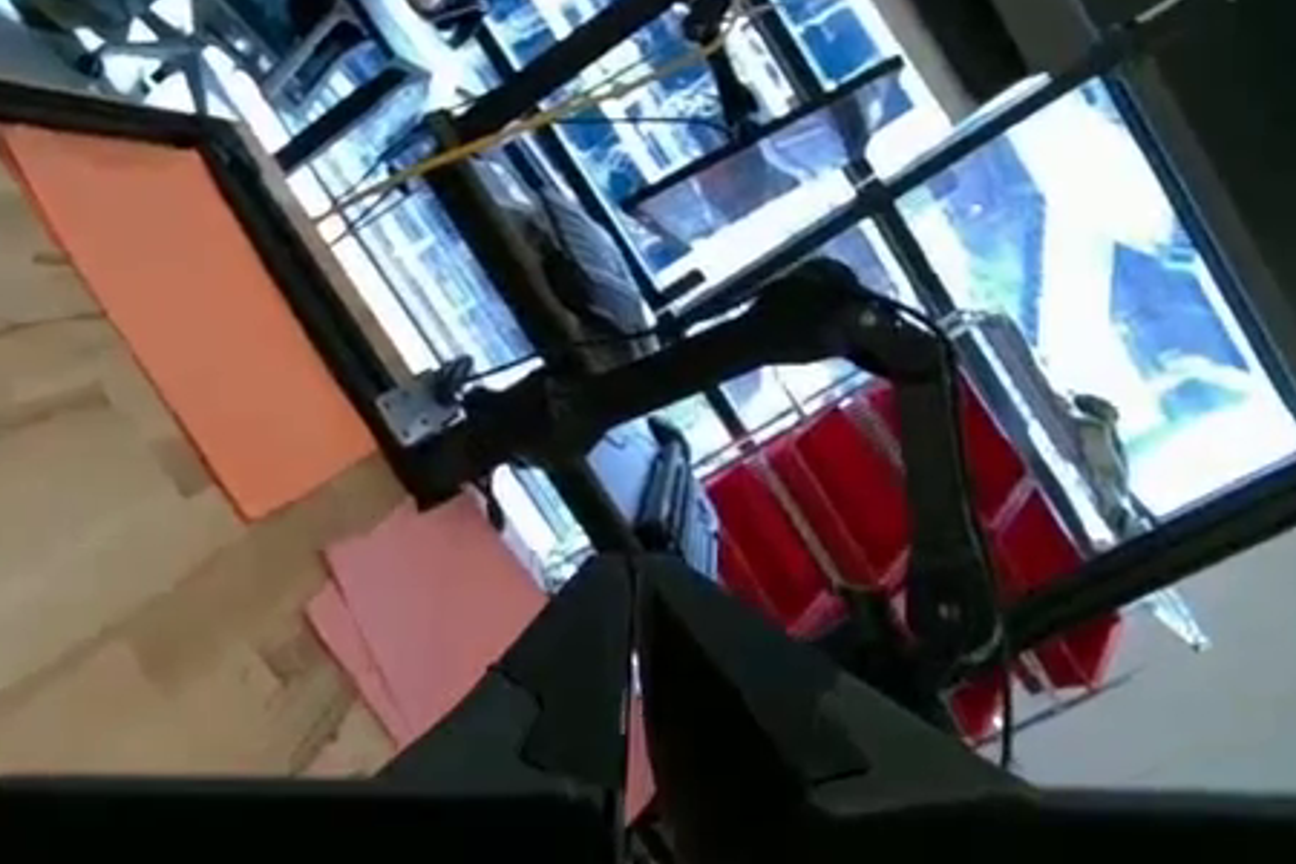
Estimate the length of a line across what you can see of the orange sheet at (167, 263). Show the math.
Physical size ≈ 31.1 cm
Edges: (88, 136), (309, 490)
Size in pixels = √((309 − 88)² + (490 − 136)²) = 417 px
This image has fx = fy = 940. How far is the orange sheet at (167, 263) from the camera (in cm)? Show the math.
Depth = focal length × physical size / size in pixels = 940 × 31.1 / 417 = 70.1 cm
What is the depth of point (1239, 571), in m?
2.643
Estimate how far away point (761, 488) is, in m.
2.852
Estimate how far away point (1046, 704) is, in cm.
276.6
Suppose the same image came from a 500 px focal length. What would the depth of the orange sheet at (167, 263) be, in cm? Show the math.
Depth = focal length × physical size / size in pixels = 500 × 31.1 / 417 = 37.3 cm
